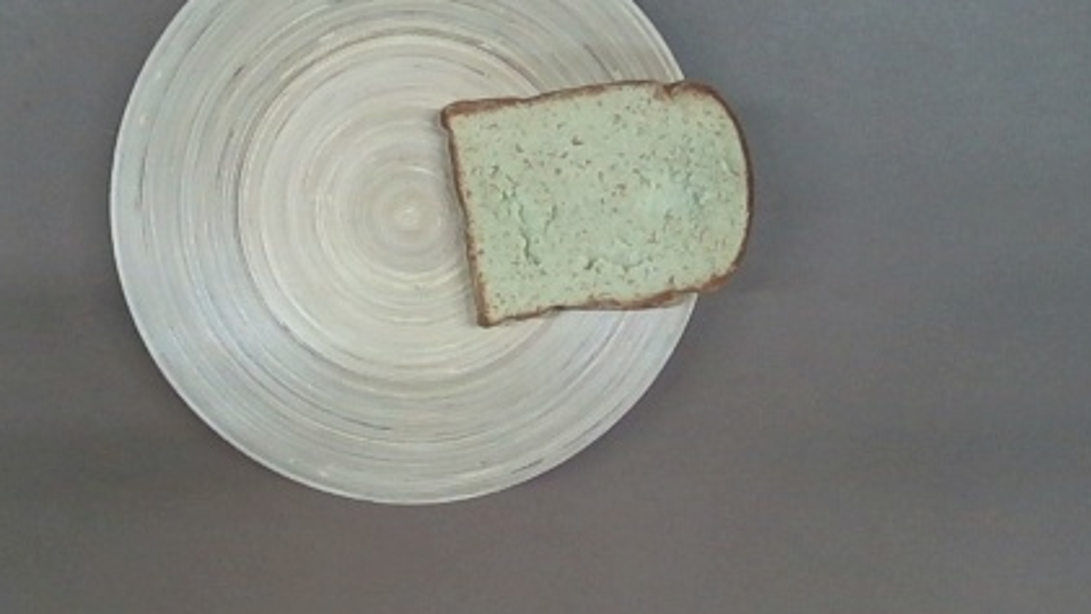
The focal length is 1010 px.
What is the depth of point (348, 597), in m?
0.586
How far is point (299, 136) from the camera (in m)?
0.526
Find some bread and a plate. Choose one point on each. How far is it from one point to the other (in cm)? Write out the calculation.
Bread: pixel (607, 195), depth ≈ 49.3 cm
Plate: pixel (286, 213), depth ≈ 53.5 cm
Gap in the image plane ≈ 16.3 cm
Depth gap = 53.5 - 49.3 = 4.2 cm
Total distance = √(gap in the image plane² + depth gap²) = √(16.3² + 4.2²) = 16.8 cm
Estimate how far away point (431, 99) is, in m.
0.523
